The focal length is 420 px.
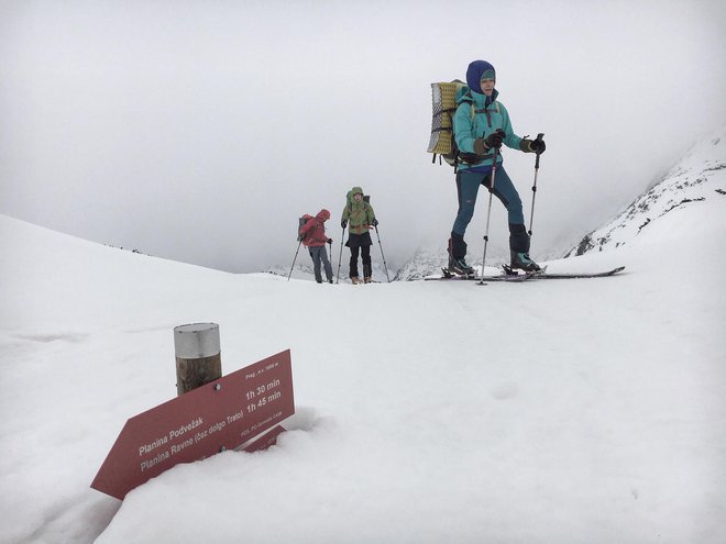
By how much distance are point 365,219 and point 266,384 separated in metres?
9.12

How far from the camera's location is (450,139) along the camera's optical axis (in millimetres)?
7020

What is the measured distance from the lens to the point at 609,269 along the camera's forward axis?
269 inches

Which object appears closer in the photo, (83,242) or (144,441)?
(144,441)

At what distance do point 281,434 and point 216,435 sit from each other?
415 millimetres

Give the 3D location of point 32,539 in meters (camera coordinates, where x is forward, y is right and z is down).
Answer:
(1.63, -1.28, 1.04)

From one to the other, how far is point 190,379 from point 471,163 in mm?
5785

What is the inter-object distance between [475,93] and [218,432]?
20.4 ft

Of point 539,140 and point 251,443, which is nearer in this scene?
point 251,443

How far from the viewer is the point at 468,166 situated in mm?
6723

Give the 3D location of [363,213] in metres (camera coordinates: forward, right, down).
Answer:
(11.00, 0.01, -1.53)

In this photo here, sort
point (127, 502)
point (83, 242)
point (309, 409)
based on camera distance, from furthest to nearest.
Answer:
point (83, 242), point (309, 409), point (127, 502)

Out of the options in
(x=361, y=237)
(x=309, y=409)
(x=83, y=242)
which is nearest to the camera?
(x=309, y=409)

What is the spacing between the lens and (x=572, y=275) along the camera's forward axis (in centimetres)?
630

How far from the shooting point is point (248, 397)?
2109 millimetres

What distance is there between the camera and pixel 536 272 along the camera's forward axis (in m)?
6.68

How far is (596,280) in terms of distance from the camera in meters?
5.79

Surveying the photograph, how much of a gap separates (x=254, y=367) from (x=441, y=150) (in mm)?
5815

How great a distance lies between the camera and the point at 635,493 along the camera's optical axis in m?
1.79

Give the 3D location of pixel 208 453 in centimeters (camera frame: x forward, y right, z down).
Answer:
(199, -73, 86)

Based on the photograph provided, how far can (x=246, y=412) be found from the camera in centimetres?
212

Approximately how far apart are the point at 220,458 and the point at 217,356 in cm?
48

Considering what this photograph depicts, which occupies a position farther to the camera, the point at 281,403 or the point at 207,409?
the point at 281,403
